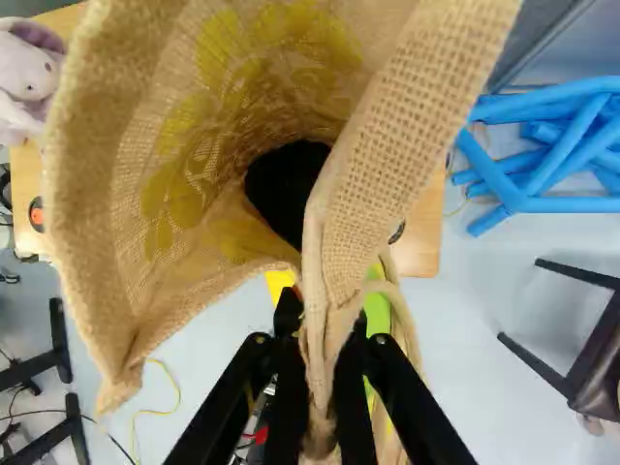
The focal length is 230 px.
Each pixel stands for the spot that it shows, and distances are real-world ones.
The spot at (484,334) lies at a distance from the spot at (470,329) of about 0.07 m.
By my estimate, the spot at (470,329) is 1.13 m from the camera.
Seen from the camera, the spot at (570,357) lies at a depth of 1.06 m.
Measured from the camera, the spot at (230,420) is 0.09 m away.
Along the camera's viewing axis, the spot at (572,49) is 0.73 m out.
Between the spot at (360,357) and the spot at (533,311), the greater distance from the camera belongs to the spot at (533,311).
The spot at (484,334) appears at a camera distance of 1.12 m.
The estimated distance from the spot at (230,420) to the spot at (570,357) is 1.64 m.
